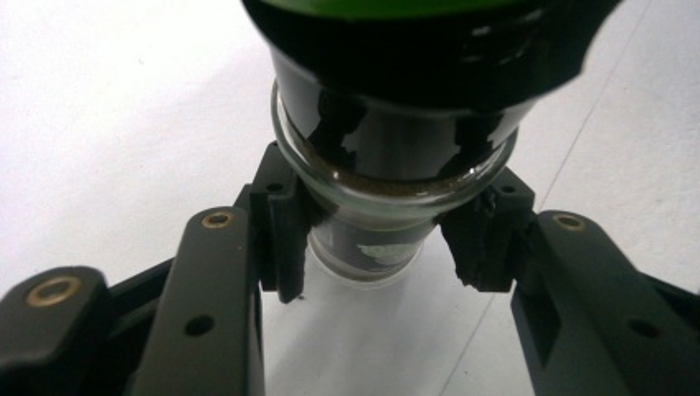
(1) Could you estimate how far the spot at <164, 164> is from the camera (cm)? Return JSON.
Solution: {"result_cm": 15.4}
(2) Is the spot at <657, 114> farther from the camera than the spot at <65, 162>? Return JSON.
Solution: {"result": true}
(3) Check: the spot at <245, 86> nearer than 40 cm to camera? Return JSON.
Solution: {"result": true}
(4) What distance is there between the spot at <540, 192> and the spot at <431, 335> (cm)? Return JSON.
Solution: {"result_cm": 8.1}
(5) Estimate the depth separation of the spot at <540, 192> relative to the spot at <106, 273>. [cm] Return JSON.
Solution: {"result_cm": 2.5}
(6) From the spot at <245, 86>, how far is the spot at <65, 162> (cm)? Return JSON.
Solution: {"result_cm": 8.3}
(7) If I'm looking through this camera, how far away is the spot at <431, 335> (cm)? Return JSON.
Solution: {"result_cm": 13.3}
